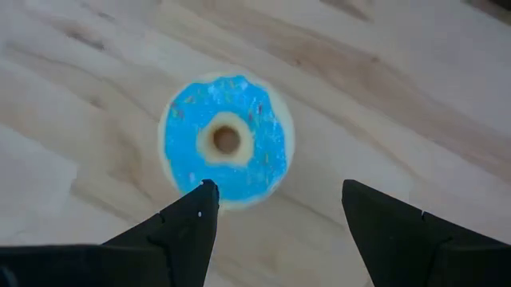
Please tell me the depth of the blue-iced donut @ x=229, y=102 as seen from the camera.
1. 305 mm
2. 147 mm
2
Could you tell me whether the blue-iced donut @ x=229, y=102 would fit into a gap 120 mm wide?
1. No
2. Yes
2
